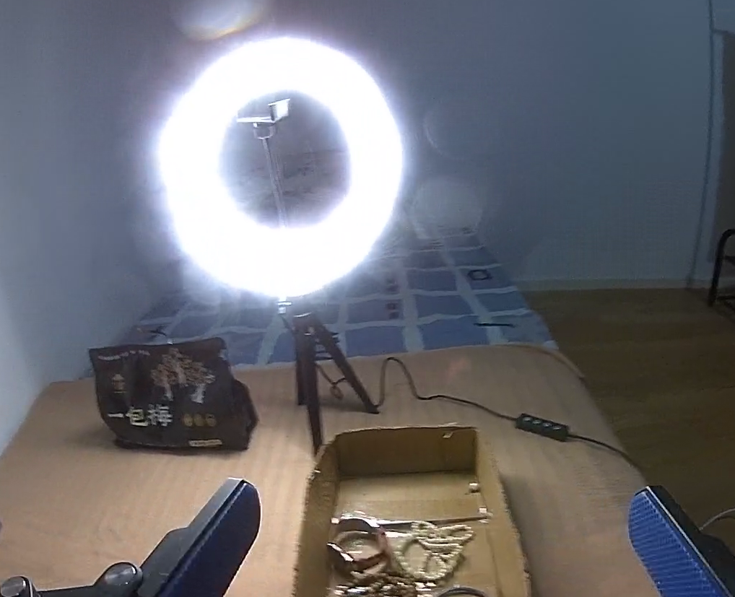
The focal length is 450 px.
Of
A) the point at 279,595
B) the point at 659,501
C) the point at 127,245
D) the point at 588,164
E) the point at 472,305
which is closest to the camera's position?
the point at 659,501

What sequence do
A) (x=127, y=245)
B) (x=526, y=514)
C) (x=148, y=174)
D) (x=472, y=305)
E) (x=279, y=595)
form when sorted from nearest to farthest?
(x=279, y=595), (x=526, y=514), (x=472, y=305), (x=127, y=245), (x=148, y=174)

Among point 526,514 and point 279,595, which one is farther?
point 526,514

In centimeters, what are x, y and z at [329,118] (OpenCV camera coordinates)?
(-4.3, -18.3, 42.6)

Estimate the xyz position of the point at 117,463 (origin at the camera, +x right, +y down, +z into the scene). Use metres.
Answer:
(-0.374, 0.220, 0.540)

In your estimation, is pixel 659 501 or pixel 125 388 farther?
pixel 125 388

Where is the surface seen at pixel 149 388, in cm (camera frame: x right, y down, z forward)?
(-30.6, 11.4, 55.6)

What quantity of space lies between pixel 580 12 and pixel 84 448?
208.9cm

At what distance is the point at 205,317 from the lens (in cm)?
105.4

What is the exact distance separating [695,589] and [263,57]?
49.6 centimetres

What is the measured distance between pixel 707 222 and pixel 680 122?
0.53m

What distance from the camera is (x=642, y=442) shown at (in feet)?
3.02

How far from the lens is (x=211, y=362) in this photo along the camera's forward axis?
1.772 feet

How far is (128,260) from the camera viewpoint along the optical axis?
1.10 meters

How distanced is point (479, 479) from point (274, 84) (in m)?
0.47

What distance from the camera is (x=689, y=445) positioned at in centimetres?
85.8

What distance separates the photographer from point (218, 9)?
56.89 inches

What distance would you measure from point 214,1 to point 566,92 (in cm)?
147.0

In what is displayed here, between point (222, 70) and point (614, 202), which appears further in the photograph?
point (614, 202)

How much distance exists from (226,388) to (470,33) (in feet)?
5.25

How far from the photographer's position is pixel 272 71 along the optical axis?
412 millimetres

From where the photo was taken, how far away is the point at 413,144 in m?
1.68

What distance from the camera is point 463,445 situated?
1.507 ft
